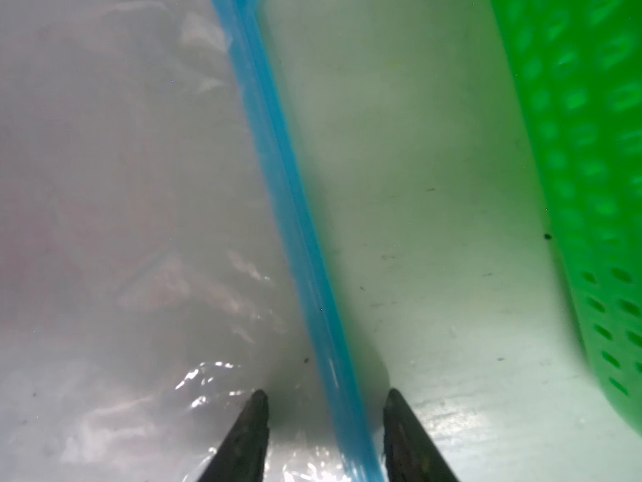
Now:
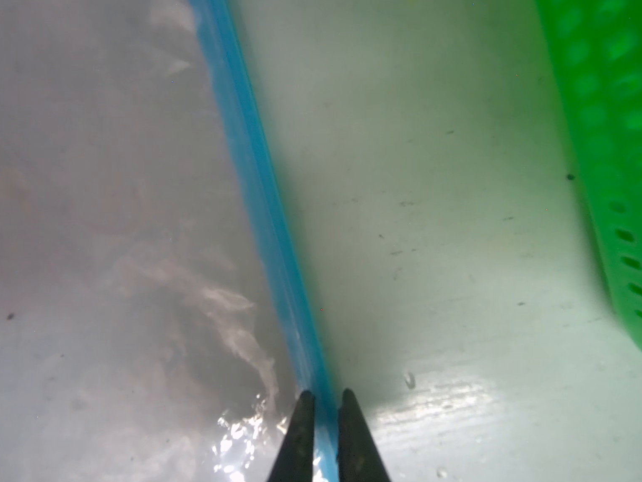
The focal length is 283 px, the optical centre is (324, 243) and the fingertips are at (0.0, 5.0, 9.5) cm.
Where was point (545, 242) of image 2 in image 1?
[523, 299]
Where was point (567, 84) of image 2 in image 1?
[542, 151]
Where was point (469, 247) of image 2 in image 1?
[449, 301]
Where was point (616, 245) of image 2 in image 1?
[589, 308]
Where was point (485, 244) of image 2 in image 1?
[464, 299]
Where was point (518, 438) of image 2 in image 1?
out of view
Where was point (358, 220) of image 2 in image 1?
[339, 271]
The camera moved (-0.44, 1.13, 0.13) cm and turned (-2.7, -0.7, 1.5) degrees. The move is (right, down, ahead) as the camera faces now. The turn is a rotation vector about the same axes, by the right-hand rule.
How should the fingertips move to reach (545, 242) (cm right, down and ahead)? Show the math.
Same point in image 1: (523, 299)
Lens distortion: small, but non-square pixels can throw off triangulation
Estimated depth ≈ 9.2 cm
Right of the camera = (x - centre x) · depth / focal length = (545 - 324) · 9.2 / 283 = 7.2 cm
Down from the camera = (y - centre y) · depth / focal length = (242 - 243) · 9.2 / 283 = 0.0 cm
From the fingertips = (right, down, depth) - fingertips = (7.2, 0.0, 9.2) - (0.0, 5.0, 9.5) = (7.2, -5.0, -0.3) cm
Between the fingers? no
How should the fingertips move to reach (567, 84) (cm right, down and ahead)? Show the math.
Same point in image 1: (542, 151)
Lens distortion: small, but non-square pixels can throw off triangulation
Estimated depth ≈ 7.6 cm
Right of the camera ≈ 6.6 cm
Down from the camera ≈ -4.0 cm
From the fingertips = (right, down, depth) - fingertips = (6.6, -4.0, 7.6) - (0.0, 5.0, 9.5) = (6.6, -9.0, -1.9) cm
Between the fingers? no
